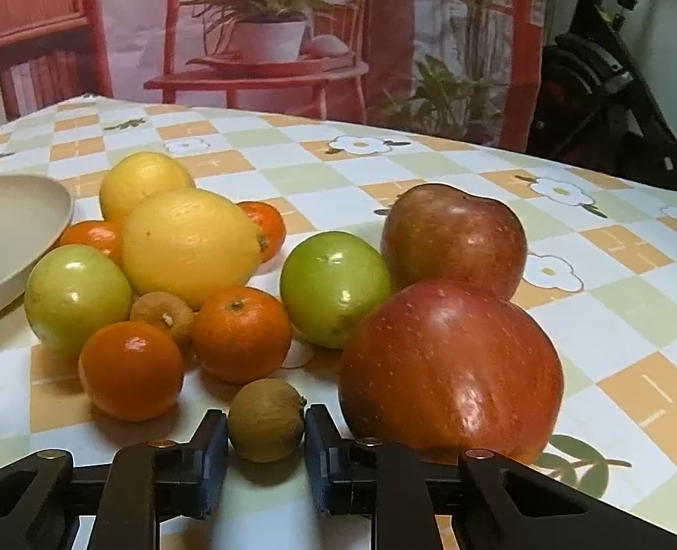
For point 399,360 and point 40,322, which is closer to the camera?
point 399,360

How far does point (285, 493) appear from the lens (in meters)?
0.148

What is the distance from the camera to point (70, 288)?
17.7cm

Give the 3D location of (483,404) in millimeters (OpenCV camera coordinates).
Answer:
(38, 32, 123)

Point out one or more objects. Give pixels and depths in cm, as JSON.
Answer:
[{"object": "big red apple", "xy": [451, 368], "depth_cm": 12.8}, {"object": "small brown fruit", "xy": [267, 417], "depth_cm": 13.7}]

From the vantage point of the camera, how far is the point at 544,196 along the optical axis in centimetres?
37.4

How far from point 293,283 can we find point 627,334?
0.174 metres

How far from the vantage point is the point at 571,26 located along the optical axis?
1.162 meters

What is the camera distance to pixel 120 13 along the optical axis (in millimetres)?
771

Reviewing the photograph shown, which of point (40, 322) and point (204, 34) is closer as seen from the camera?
point (40, 322)

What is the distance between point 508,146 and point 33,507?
1382mm

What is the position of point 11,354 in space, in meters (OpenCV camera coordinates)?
(-0.148, 0.036, 0.194)

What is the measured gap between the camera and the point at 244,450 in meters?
0.141

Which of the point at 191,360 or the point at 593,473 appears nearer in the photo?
the point at 593,473

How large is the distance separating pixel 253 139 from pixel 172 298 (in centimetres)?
29.3

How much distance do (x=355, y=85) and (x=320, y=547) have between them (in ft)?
3.396

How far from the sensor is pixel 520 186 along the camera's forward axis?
0.390m

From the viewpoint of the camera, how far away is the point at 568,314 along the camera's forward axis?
9.59 inches
